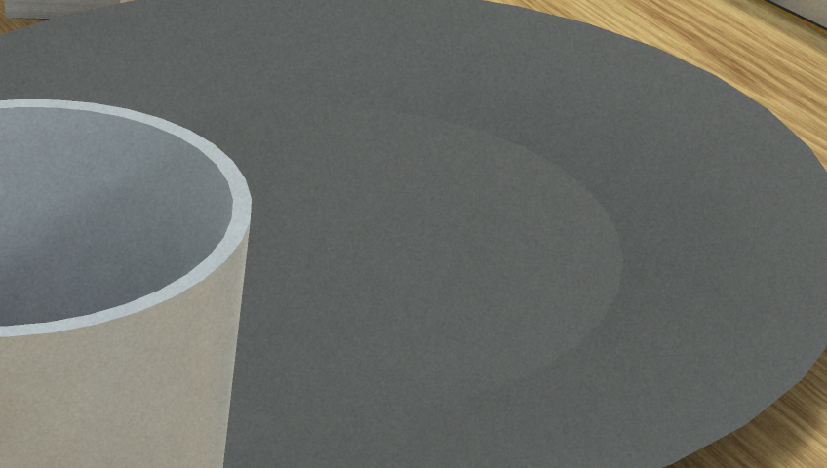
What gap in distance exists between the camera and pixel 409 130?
630 millimetres

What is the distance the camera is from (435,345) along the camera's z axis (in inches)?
21.23

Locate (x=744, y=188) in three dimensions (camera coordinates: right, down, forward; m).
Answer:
(0.082, -0.011, 0.590)

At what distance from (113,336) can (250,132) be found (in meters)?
0.276

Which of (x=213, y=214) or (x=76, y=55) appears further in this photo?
(x=76, y=55)

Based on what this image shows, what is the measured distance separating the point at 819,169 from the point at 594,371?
0.104 metres

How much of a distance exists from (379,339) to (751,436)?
87 mm

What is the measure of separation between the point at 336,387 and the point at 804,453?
10.3 centimetres

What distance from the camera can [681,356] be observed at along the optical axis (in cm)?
52.5

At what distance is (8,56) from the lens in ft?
2.102

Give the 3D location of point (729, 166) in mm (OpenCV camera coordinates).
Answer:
(80, -17, 600)

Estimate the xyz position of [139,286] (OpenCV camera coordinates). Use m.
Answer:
(-0.048, 0.009, 0.420)

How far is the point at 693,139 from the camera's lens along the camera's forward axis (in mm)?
612

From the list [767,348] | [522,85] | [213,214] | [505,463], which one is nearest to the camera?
[213,214]

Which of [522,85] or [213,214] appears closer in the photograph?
[213,214]

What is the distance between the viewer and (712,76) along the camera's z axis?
25.09 inches

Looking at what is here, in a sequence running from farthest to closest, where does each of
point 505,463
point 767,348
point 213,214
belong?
point 767,348 → point 505,463 → point 213,214

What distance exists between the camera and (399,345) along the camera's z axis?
1.768ft

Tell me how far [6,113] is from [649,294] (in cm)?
19.5

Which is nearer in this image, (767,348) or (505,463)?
(505,463)

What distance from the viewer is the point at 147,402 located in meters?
0.367

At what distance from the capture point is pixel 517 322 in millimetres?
549

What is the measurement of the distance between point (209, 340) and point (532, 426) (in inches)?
5.57
